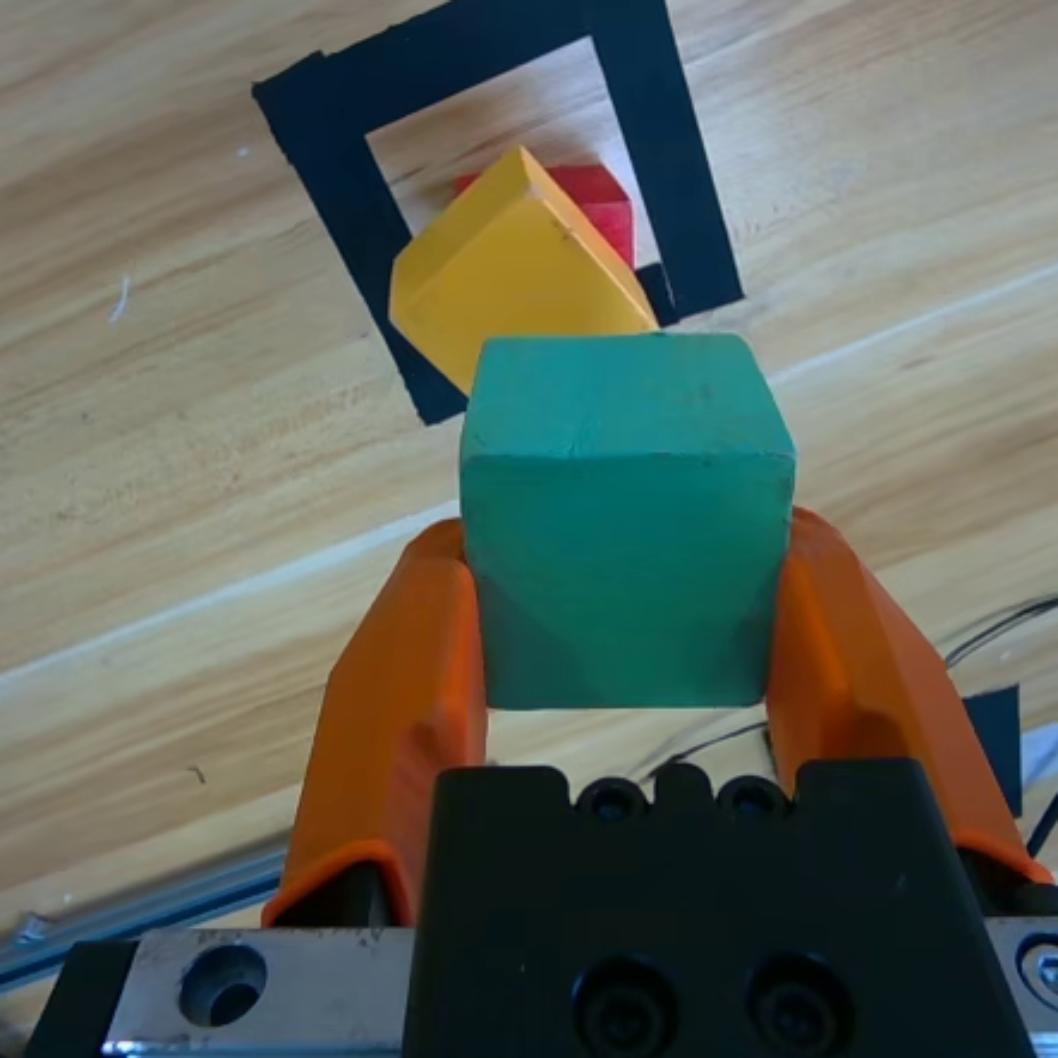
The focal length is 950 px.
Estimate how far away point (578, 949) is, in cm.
6.5
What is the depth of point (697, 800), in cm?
8.0
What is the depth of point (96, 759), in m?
0.34
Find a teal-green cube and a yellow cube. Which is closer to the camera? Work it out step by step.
Teal-green cube: pixel (628, 463), depth: about 11.3 cm
Yellow cube: pixel (511, 262), depth: about 18.0 cm
Depths: 11.3 < 18.0
Answer: teal-green cube
